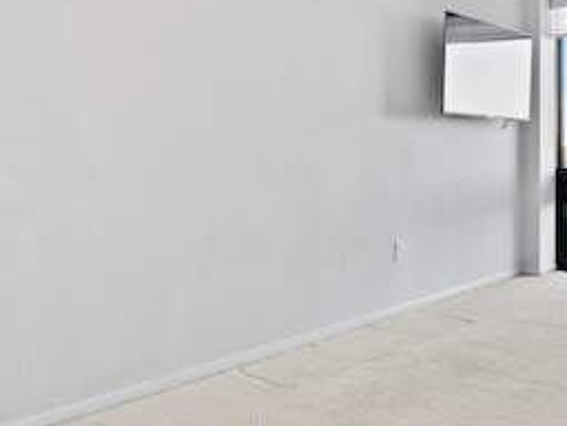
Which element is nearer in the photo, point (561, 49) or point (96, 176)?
point (96, 176)

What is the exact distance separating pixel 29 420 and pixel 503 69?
3.53 meters

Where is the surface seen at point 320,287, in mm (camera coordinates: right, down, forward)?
(221, 400, 3959)

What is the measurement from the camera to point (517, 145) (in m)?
5.45

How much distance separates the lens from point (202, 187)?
341 centimetres

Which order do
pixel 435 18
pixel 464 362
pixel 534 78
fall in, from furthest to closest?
pixel 534 78 > pixel 435 18 > pixel 464 362

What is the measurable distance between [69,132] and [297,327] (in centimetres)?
158

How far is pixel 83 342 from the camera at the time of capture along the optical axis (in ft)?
10.2

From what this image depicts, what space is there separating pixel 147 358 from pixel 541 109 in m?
3.66

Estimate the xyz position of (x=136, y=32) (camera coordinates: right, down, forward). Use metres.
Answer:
(-0.62, -0.78, 3.12)

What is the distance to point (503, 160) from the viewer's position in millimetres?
5303

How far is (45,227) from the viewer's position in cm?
296

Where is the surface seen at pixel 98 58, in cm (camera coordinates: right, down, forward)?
(-74, -64, 303)

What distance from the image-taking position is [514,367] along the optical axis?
132 inches

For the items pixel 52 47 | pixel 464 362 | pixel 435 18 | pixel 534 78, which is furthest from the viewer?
pixel 534 78

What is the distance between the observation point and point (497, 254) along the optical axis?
529 cm

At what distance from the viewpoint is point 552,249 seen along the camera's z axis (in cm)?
559

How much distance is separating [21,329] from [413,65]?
2677 mm

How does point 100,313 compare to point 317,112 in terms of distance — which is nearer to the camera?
point 100,313

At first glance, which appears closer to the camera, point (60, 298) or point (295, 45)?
point (60, 298)

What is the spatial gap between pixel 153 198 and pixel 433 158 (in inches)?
82.3

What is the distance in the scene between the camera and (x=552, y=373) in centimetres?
322

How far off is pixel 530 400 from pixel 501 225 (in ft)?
8.48
